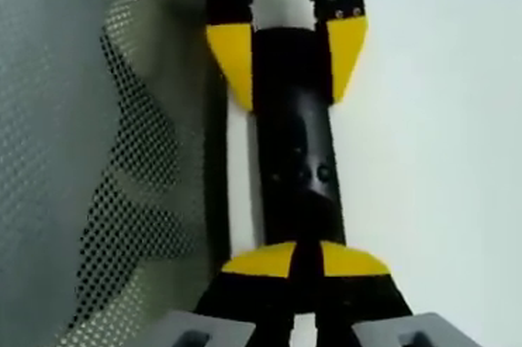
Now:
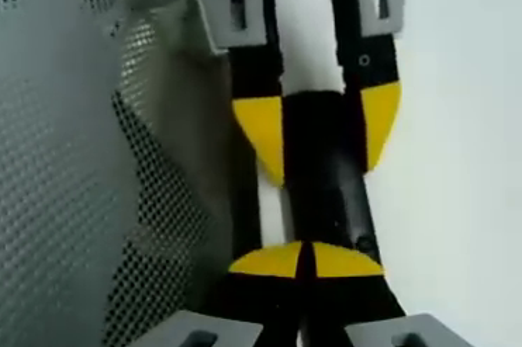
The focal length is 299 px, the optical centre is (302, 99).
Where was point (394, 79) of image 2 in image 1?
[360, 14]
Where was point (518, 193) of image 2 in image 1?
[489, 151]
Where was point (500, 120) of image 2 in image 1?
[475, 76]
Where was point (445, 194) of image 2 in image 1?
[412, 141]
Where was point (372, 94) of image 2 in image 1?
[338, 26]
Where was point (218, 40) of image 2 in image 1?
out of view
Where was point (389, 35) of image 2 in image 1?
out of view
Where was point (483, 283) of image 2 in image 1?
[448, 237]
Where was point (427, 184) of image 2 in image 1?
[394, 129]
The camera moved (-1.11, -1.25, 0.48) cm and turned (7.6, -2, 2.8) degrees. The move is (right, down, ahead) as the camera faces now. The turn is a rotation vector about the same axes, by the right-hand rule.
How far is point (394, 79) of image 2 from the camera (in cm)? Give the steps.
In image 1: (360, 14)
Lens distortion: small
Corrected for the turn = (360, 14) rotated by (-7.6, 2, -2.8) degrees = (366, 52)
Parallax in x = 366 - 394 = -28 px
Pixels from centre = 366 - 302 = 64 px
Depth = (focal length * move right - pixels from centre * move ahead) / parallax = (299 * (-1.11) - 64 * 0.48) / (-28) = (-331.89 - 30.72) / (-28) = -362.61 / (-28) = 13.0 cm
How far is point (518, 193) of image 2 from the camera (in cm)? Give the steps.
In image 1: (489, 151)
Lens distortion: too large to triangulate
Depth: about 15.0 cm
